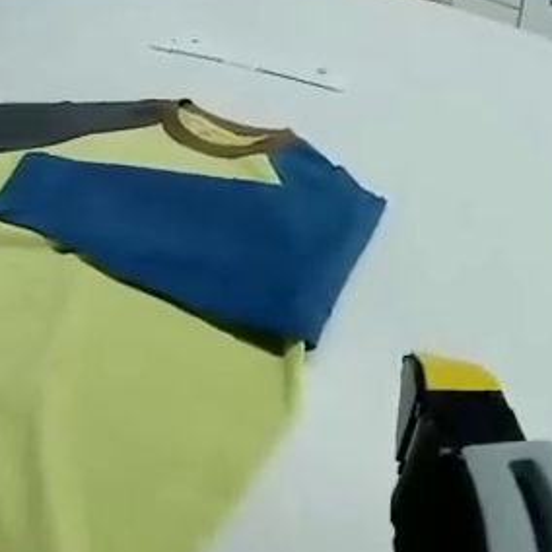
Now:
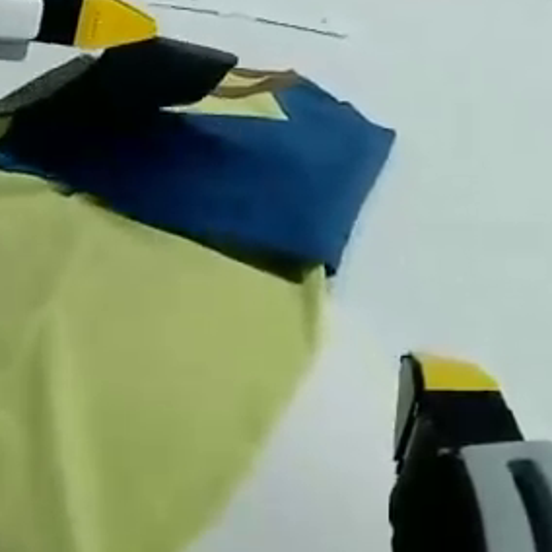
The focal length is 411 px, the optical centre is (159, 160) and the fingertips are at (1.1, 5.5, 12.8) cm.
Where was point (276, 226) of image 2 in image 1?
[261, 297]
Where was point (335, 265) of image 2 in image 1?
[315, 340]
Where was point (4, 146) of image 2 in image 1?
[4, 197]
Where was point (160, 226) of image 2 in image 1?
[149, 290]
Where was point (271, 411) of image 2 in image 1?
[247, 474]
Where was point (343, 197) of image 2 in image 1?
[328, 269]
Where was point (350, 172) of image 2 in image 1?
[338, 242]
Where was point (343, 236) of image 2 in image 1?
[325, 310]
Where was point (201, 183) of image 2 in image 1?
[190, 248]
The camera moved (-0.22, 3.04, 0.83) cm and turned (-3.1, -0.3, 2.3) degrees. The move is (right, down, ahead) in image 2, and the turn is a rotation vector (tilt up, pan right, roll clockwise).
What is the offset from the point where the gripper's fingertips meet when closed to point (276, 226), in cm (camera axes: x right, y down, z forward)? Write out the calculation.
In image 1: (261, 297)
Lens distortion: too large to triangulate
Depth ≈ 23.5 cm
Right of the camera ≈ 7.0 cm
Down from the camera ≈ 3.9 cm
Offset = (right, down, depth) - fingertips = (7.0, 3.9, 23.5) - (1.1, 5.5, 12.8) = (5.9, -1.6, 10.7) cm
Between the fingers? no
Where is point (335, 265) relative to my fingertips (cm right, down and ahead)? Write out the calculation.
In image 1: (315, 340)
Lens distortion: too large to triangulate
Depth ≈ 20.6 cm
Right of the camera ≈ 9.6 cm
Down from the camera ≈ 5.7 cm
Offset = (right, down, depth) - fingertips = (9.6, 5.7, 20.6) - (1.1, 5.5, 12.8) = (8.5, 0.2, 7.8) cm
Between the fingers? no
